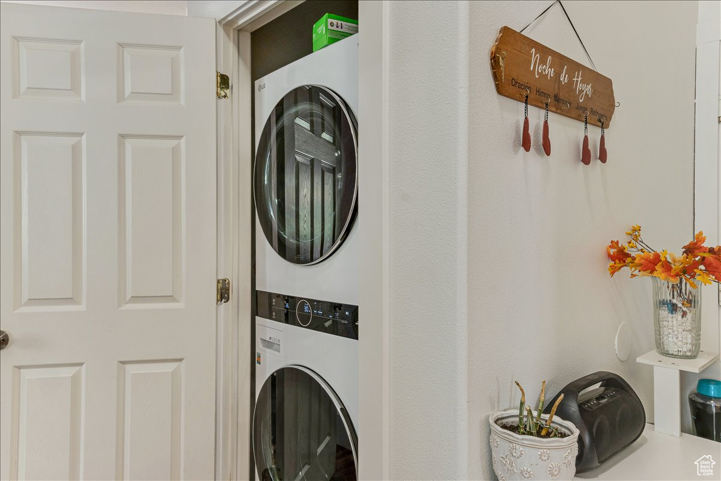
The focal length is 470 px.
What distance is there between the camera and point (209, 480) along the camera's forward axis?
1651 millimetres

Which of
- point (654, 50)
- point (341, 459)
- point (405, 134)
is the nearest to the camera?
point (405, 134)

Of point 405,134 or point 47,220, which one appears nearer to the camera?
point 405,134

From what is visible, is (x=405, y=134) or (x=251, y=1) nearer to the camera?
(x=405, y=134)

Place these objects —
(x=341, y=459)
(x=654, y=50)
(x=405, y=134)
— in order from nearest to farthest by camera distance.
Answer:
(x=405, y=134) < (x=341, y=459) < (x=654, y=50)

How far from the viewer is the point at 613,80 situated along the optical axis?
1.35 meters

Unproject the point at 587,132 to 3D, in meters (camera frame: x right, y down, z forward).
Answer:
(0.60, -0.28, 1.24)

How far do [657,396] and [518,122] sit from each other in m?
0.89

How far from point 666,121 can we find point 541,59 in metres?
0.80

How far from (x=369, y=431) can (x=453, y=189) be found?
546 mm

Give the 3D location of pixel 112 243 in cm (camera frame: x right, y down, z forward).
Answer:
(-82, 1, 157)

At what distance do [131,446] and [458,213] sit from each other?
4.52 feet

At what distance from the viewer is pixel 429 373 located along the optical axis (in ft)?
3.02

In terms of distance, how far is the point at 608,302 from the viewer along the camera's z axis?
1.34 metres

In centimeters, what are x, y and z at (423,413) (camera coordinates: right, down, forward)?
(12, 34, 93)

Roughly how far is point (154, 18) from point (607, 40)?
142 centimetres

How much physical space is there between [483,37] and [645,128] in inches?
34.5

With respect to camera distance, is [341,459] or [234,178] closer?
[341,459]

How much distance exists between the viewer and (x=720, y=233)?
1598 mm

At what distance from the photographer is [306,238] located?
1.43 metres

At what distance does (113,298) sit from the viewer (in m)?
1.57

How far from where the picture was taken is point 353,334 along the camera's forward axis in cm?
125

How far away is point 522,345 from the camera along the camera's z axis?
3.36 ft
